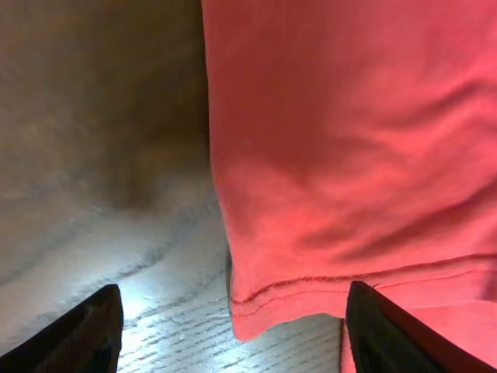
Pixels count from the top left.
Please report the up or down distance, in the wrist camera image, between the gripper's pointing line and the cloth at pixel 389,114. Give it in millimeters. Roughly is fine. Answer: It's 42 millimeters up.
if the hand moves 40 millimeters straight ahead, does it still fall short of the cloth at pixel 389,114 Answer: yes
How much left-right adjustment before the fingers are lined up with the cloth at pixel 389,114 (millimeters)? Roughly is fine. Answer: Approximately 60 millimeters to the right.
